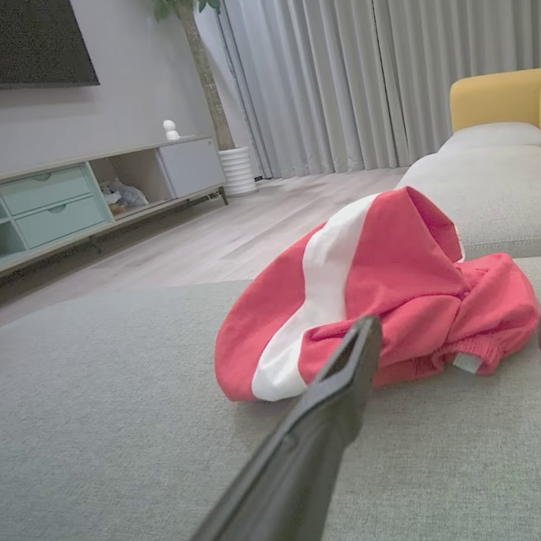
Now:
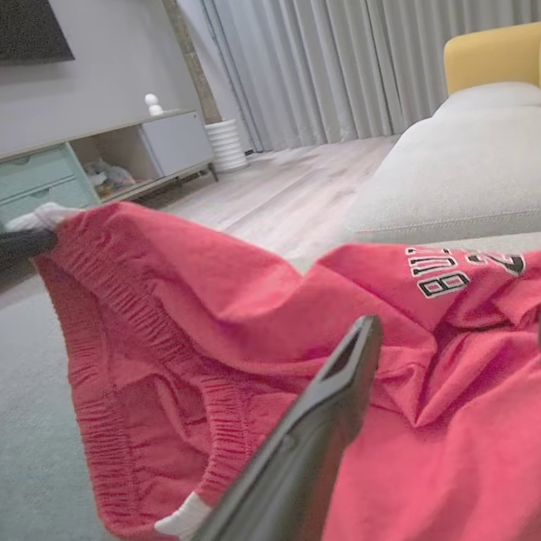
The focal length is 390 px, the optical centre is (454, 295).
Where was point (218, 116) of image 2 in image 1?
[232, 143]
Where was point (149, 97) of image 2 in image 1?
[167, 123]
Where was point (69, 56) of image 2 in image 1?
[95, 82]
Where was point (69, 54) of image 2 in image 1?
[95, 79]
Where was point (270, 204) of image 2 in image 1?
[278, 228]
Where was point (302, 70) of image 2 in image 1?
[315, 104]
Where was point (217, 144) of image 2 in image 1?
[228, 169]
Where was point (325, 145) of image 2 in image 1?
[333, 174]
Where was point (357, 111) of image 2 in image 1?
[365, 143]
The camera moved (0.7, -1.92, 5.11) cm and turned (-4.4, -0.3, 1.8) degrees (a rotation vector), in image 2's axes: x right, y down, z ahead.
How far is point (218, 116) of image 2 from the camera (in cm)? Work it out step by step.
In image 1: (232, 143)
Lens distortion: small
With the camera's turn undone = (232, 143) rotated by (4.4, 0.3, -1.8) degrees = (222, 115)
Parallax in x = 222 - 218 = 4 px, too small to triangulate
Estimated depth: about 298.4 cm
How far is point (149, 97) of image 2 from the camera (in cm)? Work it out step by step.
In image 1: (167, 123)
Lens distortion: too large to triangulate
Estimated depth: about 244.8 cm
